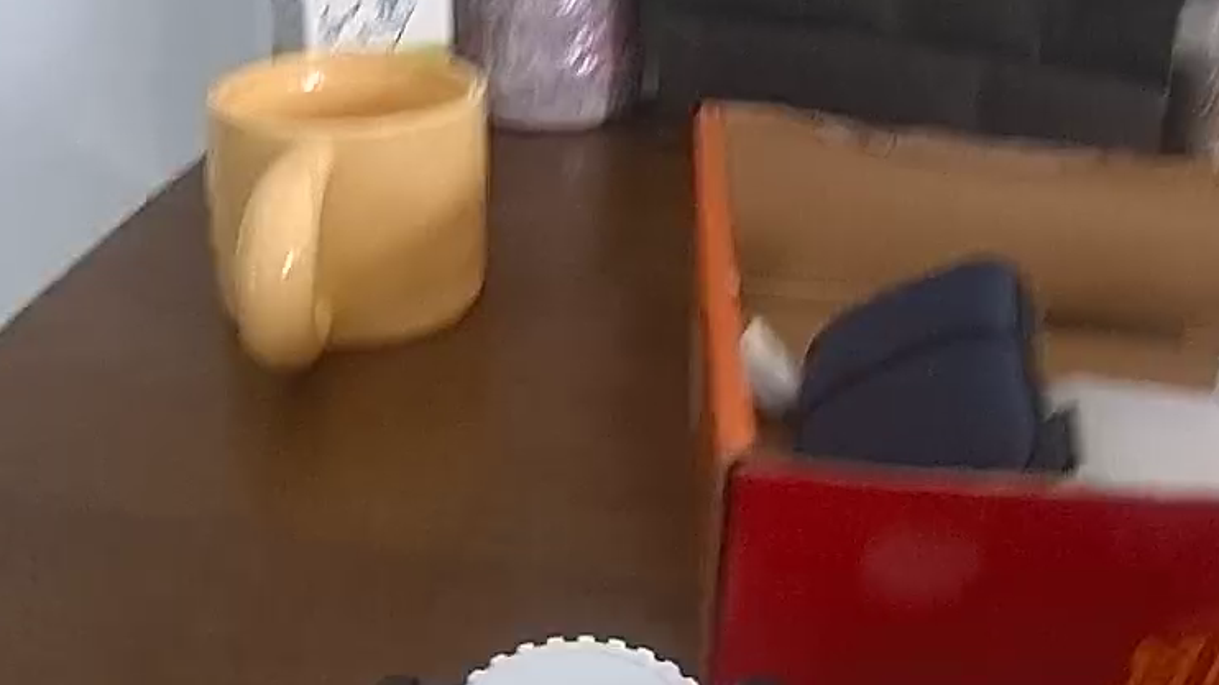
<question>To move the yellow mug farther from the middle of the picture, which way would it have to go, right or left?</question>
<answer>left</answer>
<question>Which vertical rule-of-thirds line is the cardboard box near <963, 610> nearer to: left or right?</question>
<answer>right</answer>
